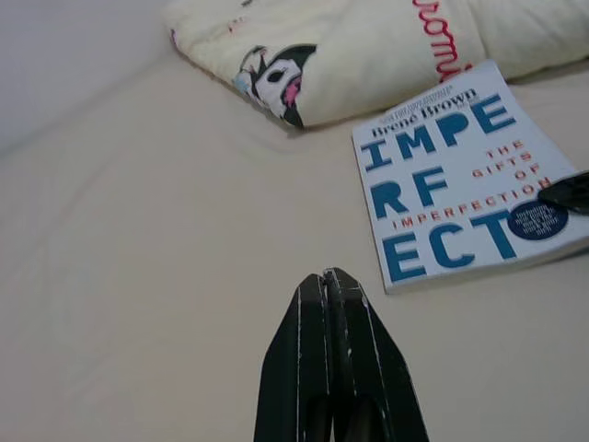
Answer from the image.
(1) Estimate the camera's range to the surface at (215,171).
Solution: 45.0 centimetres.
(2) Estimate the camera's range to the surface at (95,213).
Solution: 48.5 centimetres.
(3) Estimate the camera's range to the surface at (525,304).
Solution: 24.2 centimetres.
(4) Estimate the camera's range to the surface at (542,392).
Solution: 21.0 centimetres.
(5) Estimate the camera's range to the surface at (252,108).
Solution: 51.8 centimetres.
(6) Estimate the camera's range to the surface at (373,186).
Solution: 34.1 centimetres.
